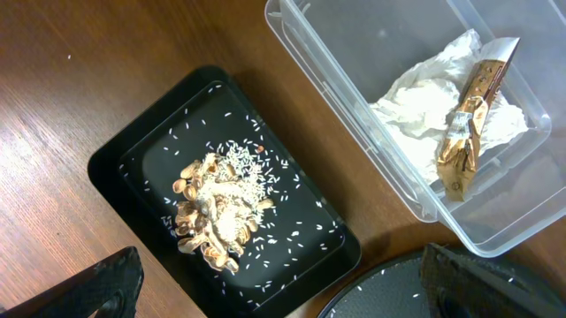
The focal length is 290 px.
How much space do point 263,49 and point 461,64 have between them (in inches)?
8.54

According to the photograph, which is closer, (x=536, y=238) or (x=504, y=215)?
(x=504, y=215)

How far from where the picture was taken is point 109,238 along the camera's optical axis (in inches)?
13.66

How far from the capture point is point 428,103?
0.305 meters

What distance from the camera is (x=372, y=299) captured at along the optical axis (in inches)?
13.99

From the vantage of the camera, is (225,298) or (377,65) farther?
(225,298)

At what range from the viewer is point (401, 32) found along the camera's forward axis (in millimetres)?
323

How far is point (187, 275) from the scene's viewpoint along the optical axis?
1.120 ft

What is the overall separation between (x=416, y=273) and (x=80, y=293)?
372 mm

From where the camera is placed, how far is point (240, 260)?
0.350 metres

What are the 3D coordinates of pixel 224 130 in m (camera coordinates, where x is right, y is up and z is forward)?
(-0.069, 0.034, 0.335)

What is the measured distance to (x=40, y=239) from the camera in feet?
1.135

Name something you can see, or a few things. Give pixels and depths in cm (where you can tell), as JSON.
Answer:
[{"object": "black tray", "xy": [141, 162], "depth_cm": 33.8}, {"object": "clear tub", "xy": [336, 97]}]

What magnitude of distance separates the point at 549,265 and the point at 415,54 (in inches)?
12.33

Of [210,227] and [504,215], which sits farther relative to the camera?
[210,227]

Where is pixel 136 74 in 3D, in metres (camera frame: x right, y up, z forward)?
(-0.169, 0.098, 0.328)

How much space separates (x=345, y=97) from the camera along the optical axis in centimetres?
32.2

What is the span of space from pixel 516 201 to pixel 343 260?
0.186m
